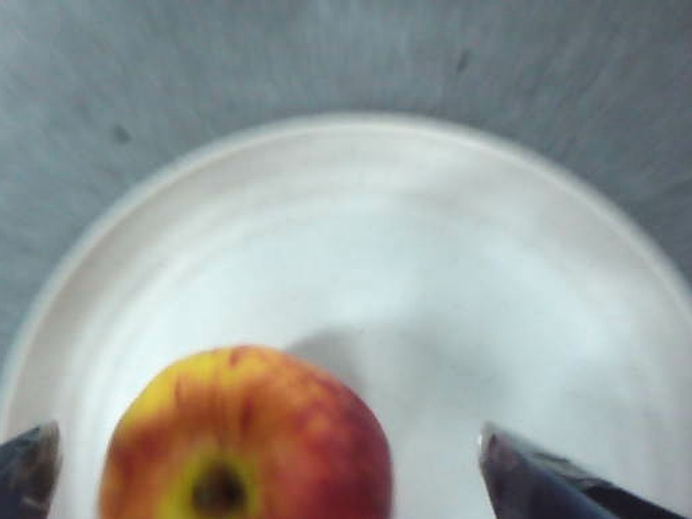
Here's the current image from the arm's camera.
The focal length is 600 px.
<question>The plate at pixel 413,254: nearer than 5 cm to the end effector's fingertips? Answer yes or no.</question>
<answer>no</answer>
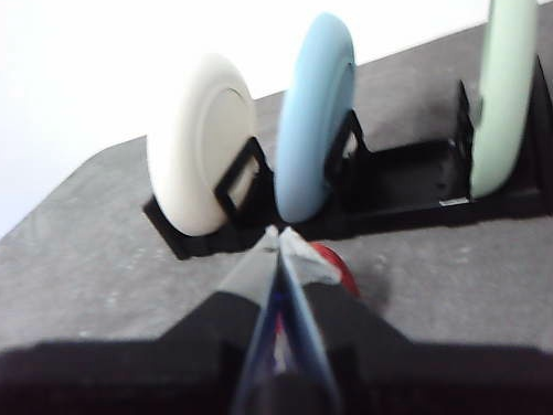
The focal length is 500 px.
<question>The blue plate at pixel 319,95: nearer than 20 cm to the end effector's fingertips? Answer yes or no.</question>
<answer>no</answer>
